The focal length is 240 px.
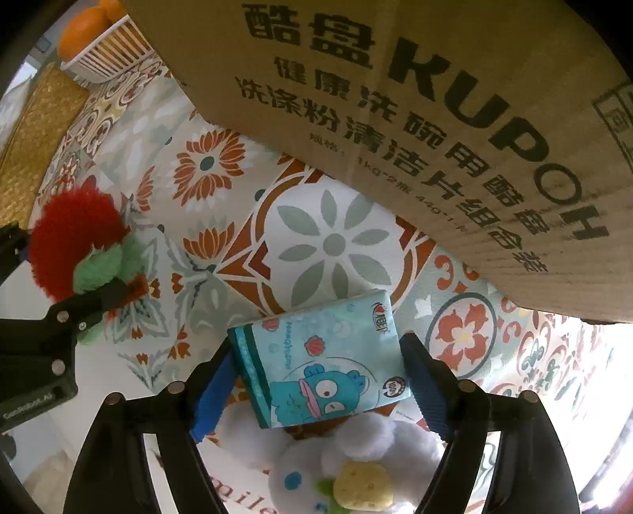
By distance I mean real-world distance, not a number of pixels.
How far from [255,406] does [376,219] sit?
11.0cm

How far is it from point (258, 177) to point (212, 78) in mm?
64

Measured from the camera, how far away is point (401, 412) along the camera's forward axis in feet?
0.397

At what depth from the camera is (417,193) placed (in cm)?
8.4

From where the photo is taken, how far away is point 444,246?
0.382 ft

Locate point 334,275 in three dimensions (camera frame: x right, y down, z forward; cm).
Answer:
(0.7, 0.2, 12.5)

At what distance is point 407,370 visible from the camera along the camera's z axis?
0.311 feet

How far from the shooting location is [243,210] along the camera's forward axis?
0.126 meters

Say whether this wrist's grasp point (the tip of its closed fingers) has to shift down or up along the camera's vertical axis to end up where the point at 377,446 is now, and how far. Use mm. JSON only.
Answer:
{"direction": "down", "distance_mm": 32}

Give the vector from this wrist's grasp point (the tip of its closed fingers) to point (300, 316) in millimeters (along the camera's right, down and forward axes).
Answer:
(-9, -19, -32)

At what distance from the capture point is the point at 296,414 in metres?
0.095

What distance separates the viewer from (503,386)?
12.0 centimetres

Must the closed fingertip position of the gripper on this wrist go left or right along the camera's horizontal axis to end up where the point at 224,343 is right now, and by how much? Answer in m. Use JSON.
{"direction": "left", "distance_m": 0.045}

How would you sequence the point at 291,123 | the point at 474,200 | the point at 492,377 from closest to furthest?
the point at 474,200, the point at 291,123, the point at 492,377

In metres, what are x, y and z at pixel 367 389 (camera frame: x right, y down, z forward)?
(0.020, 0.050, 0.094)

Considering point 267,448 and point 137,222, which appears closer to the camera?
point 267,448

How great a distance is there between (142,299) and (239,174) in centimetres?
10.1

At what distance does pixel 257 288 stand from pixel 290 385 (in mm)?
54

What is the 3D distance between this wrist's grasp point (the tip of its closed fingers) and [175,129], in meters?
0.175

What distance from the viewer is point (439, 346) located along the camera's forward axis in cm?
12.3

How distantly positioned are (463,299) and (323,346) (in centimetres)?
8.7

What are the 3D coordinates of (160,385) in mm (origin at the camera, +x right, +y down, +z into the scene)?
(-108, 76, 126)

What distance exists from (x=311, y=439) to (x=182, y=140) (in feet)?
0.658

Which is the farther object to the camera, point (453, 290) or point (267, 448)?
point (453, 290)

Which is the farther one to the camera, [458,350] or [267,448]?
[458,350]

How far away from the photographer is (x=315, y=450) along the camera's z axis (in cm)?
9.4

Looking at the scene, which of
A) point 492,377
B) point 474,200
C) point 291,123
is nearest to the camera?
point 474,200
